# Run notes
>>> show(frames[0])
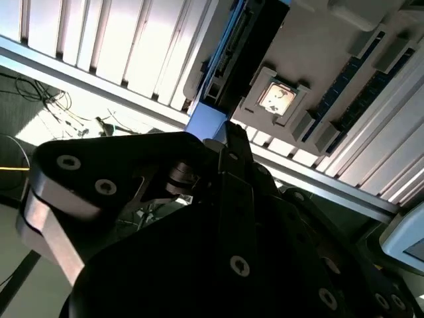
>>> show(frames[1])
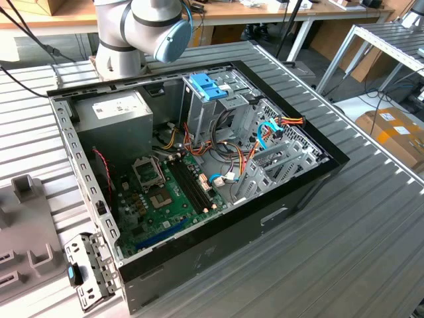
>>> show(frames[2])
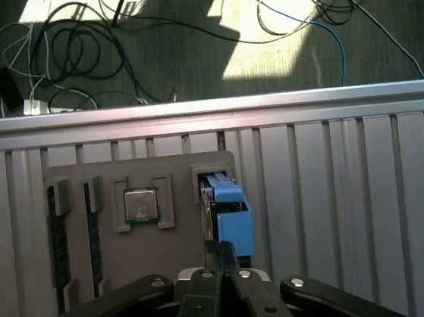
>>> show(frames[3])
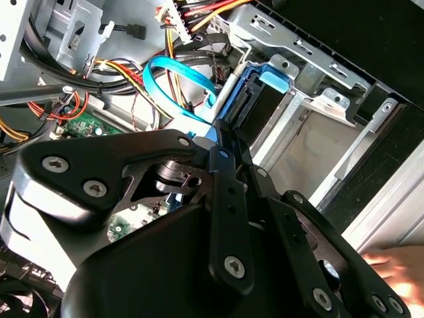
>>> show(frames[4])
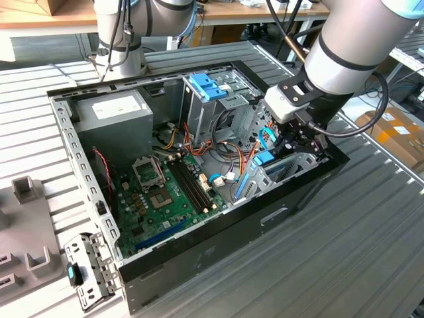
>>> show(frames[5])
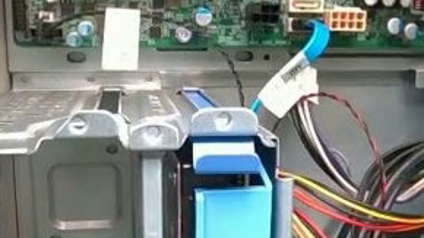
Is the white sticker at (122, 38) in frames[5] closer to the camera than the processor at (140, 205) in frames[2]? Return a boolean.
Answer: True
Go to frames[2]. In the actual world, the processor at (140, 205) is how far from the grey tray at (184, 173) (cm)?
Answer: 6 cm
